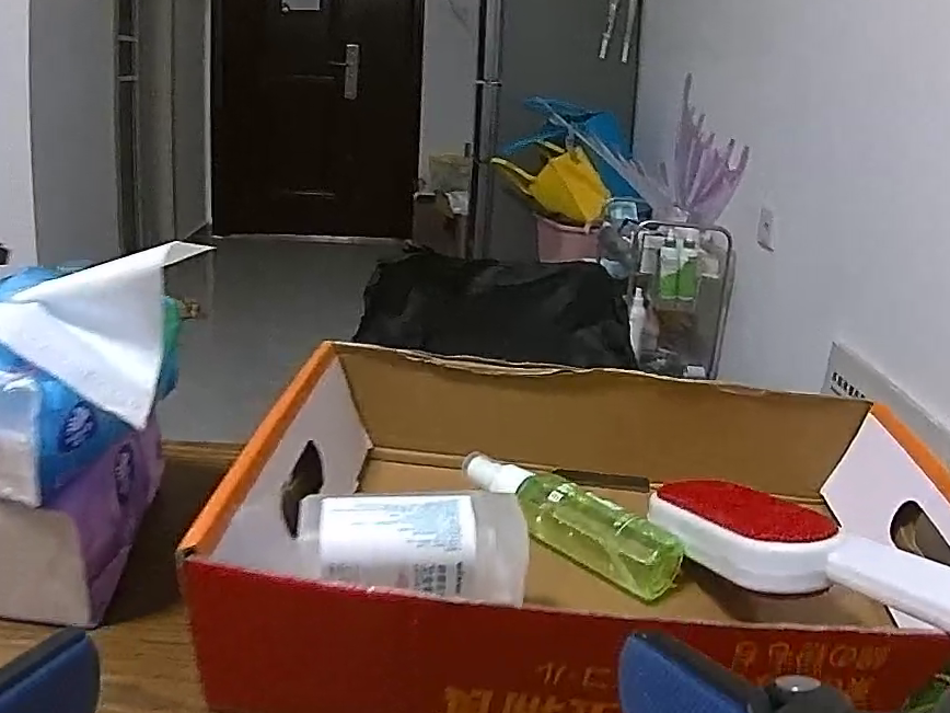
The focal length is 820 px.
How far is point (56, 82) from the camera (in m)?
2.449
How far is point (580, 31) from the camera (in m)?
2.533
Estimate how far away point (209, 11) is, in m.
4.070
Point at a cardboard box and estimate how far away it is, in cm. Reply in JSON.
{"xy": [368, 418], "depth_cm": 47.3}
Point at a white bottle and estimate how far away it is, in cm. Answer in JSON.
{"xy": [448, 547], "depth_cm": 28.7}
